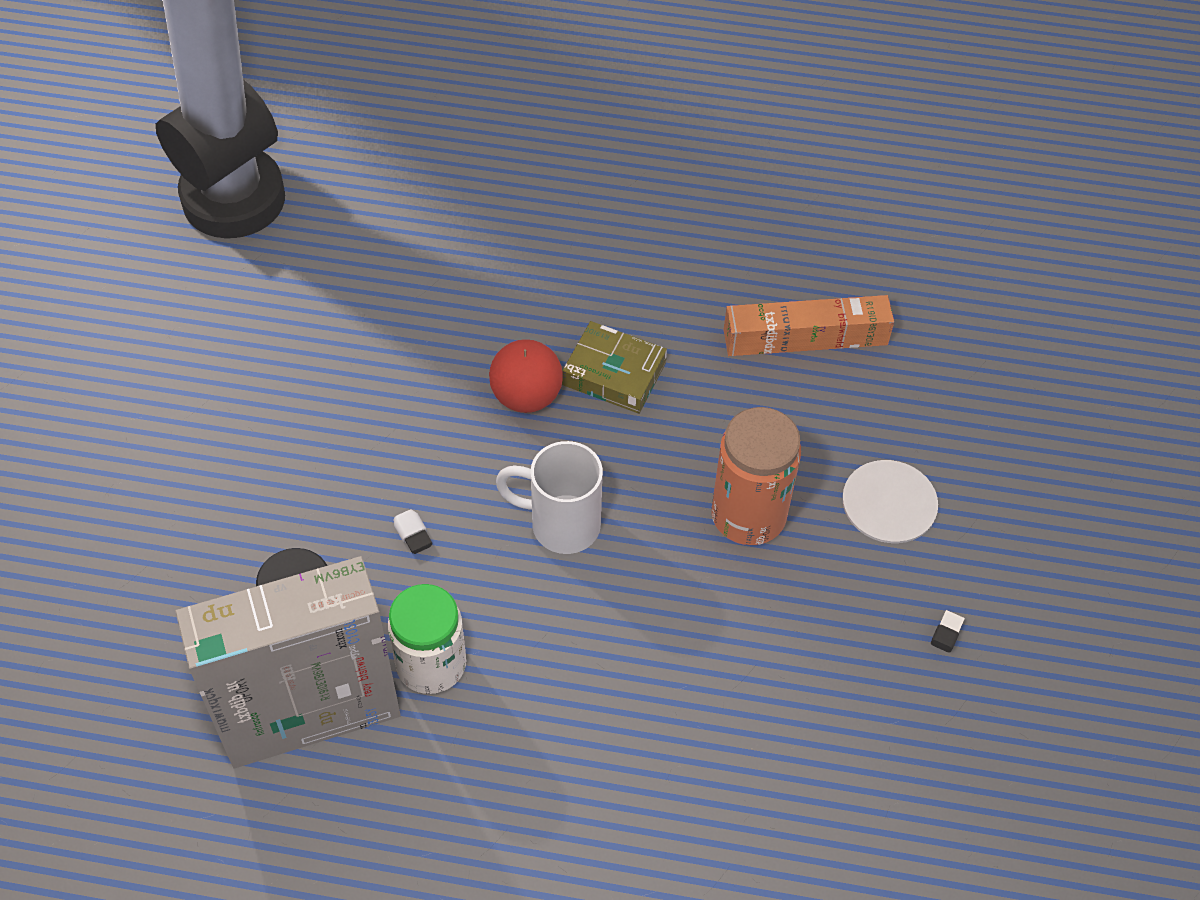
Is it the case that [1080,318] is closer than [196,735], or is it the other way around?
[196,735]

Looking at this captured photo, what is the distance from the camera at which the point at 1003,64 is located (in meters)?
2.026

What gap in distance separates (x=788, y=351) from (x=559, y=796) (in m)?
0.558

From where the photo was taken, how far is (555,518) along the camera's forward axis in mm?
1588

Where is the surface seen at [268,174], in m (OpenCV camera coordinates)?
(-0.374, -0.311, 1.861)

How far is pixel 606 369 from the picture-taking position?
1.732 metres

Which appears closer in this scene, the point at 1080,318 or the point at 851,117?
the point at 1080,318

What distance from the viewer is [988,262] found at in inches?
73.05

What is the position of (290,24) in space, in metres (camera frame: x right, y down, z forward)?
(-0.383, -0.526, 2.042)

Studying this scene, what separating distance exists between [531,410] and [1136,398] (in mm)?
644

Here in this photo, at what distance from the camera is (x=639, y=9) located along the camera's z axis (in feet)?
6.783

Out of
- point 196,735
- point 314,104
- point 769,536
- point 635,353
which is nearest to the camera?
point 196,735

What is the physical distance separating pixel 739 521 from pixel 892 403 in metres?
0.251

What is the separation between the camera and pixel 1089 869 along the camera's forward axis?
1.477 metres

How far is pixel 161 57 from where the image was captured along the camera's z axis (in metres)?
2.007

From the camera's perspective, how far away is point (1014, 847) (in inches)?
58.54

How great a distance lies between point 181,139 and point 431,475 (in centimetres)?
44.8

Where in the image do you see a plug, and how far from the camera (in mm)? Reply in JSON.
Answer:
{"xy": [412, 531], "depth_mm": 1639}
